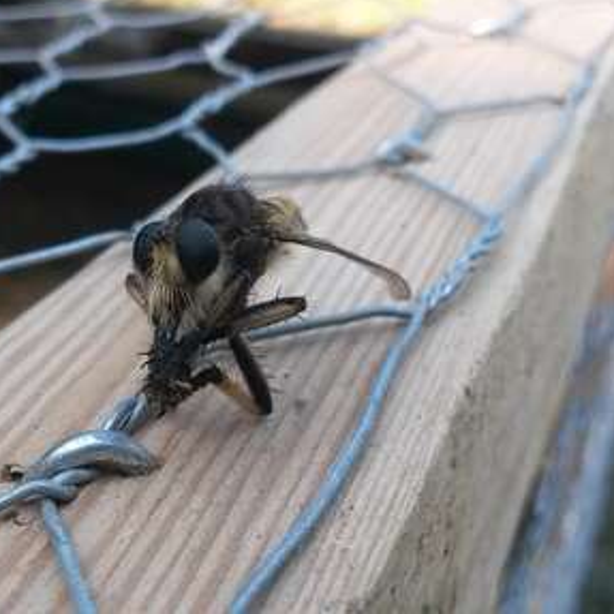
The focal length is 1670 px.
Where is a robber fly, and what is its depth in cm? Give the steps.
Location: (219, 287)
Endpoints: (148, 401), (277, 197)
Apparent size = √((277 - 148)² + (401 - 197)²) = 241 px
Actual size ≈ 1.8 cm
Distance from the camera = focal length · actual size / apparent size = 1670 · 1.8 / 241 = 12.5 cm
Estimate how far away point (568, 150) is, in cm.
16.7
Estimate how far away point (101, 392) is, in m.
0.127
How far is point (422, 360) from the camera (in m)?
0.129
